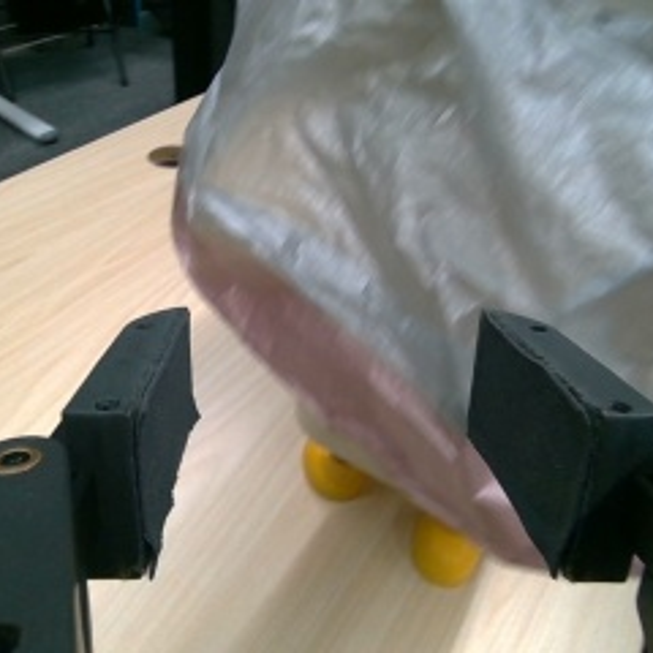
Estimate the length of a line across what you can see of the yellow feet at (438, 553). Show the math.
Actual size ≈ 3.3 cm
Opposite edges: (415, 540), (472, 572)
Size in pixels = √((472 − 415)² + (572 − 540)²) = 65 px
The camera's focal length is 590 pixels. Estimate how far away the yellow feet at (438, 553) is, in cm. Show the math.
Distance from the camera = focal length × actual size / size in pixels = 590 × 3.3 / 65 = 30.0 cm
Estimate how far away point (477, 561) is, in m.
0.32
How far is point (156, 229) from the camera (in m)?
0.52
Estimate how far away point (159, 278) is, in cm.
47.5
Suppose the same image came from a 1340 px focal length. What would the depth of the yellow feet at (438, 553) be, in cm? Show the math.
Distance from the camera = focal length × actual size / size in pixels = 1340 × 3.3 / 65 = 68.0 cm
